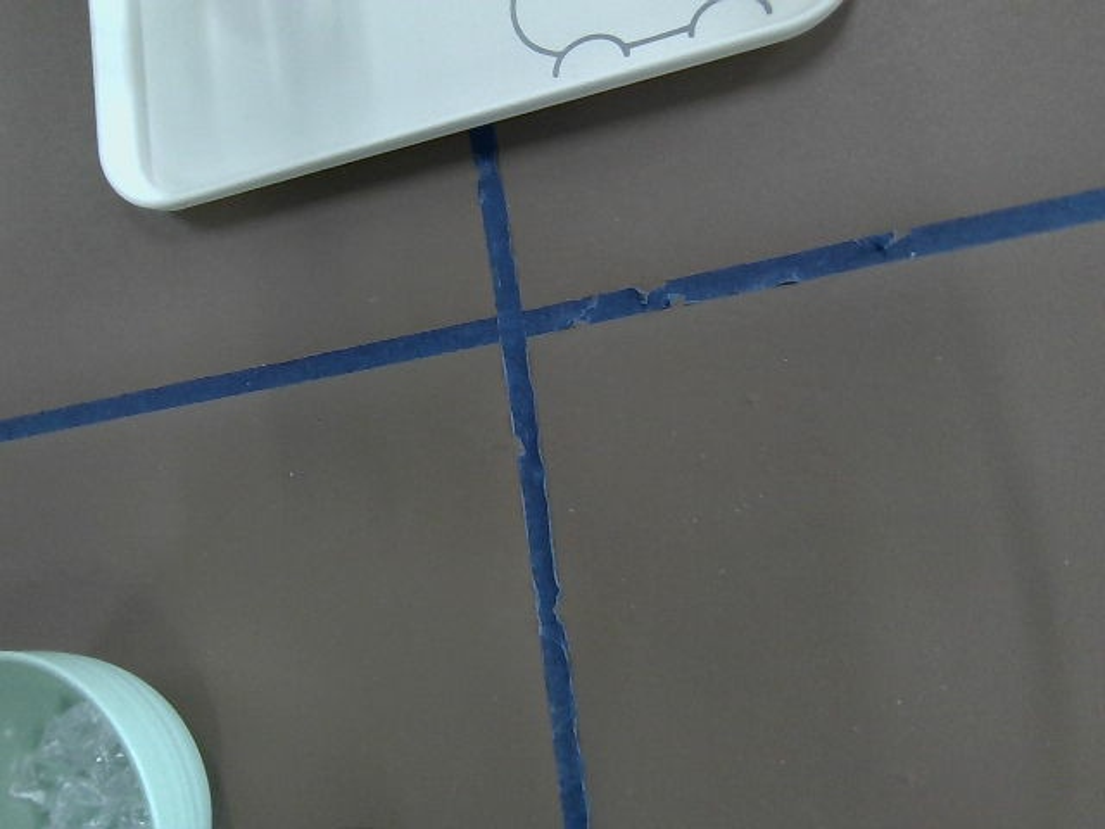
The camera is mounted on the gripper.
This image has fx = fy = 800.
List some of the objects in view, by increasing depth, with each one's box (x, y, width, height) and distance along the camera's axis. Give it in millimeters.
- mint green bowl: [0, 651, 212, 178], 308 mm
- white plastic tray: [90, 0, 751, 209], 340 mm

